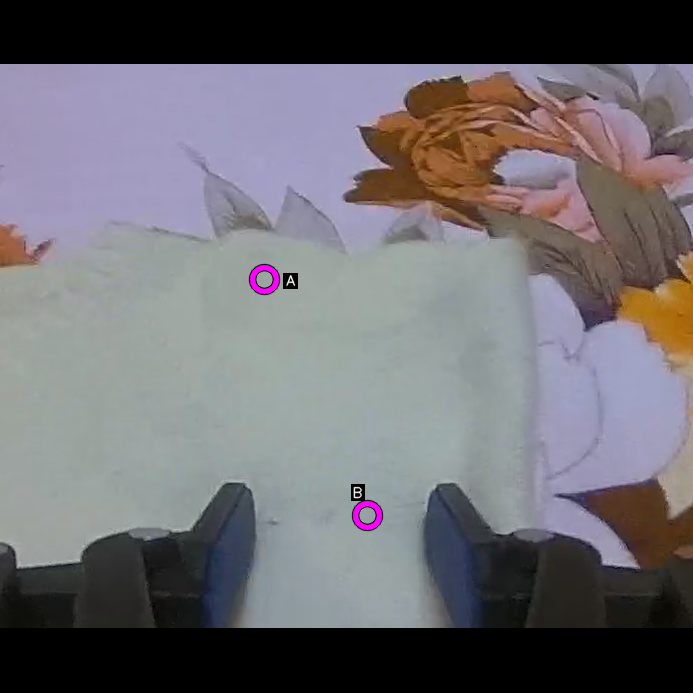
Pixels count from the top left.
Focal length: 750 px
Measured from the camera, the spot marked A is 204 millimeters away.
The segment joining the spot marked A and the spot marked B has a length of 81 millimeters.
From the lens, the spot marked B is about 148 millimeters away.
